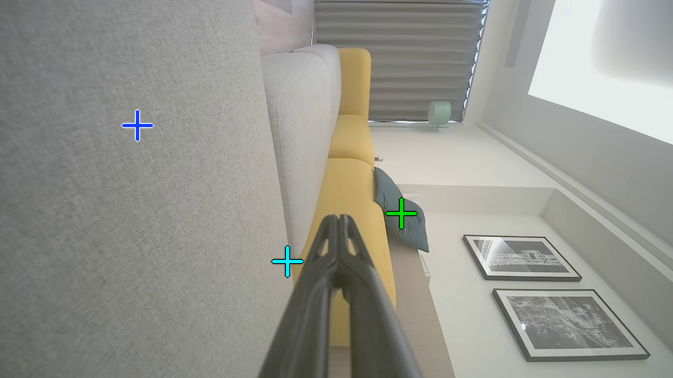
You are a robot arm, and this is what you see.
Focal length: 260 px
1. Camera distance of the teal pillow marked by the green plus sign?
1.40 m
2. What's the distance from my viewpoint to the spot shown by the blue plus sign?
0.15 m
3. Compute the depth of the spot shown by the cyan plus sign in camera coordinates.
0.50 m
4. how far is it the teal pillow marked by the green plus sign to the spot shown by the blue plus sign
1.34 m
